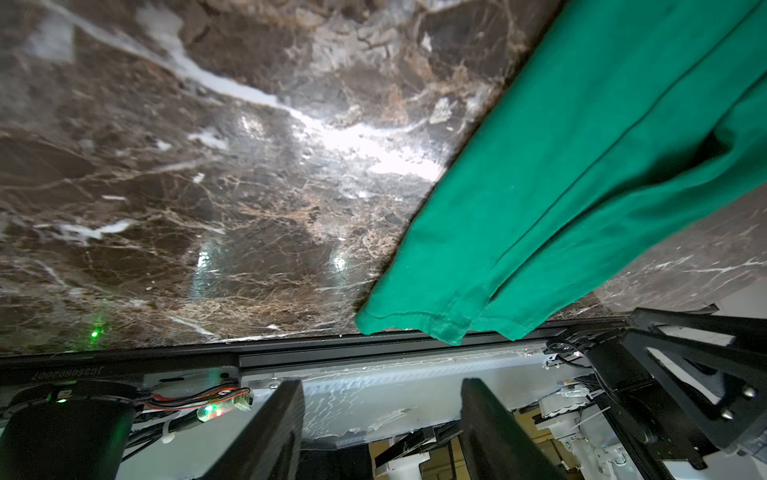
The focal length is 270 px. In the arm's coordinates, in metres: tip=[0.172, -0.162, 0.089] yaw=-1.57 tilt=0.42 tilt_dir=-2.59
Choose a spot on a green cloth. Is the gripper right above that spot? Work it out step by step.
Green cloth: pixel (619, 142)
Going straight down, the gripper lands at: (346, 225)
Offset right in the picture ≈ 0.149 m
Offset up in the picture ≈ 0.032 m
Picture right, in the arm's axes = (cos(yaw), sin(yaw)) = (cos(-1.57), sin(-1.57)) = (0.001, -1.000)
Picture up, in the arm's axes = (-sin(yaw), cos(yaw)) = (1.000, 0.001)
Move = offset right × picture right + offset up × picture up = 0.149 × (0.001, -1.000) + 0.032 × (1.000, 0.001) = (0.032, -0.149) m
New position = tip + move = (0.172, -0.162) + (0.032, -0.149) = (0.204, -0.311) m
Length of the move = √(0.032² + (-0.149)²) = 0.152 m
Lined up (within 0.02 m)? 0.152 ≥ 0.02, so no
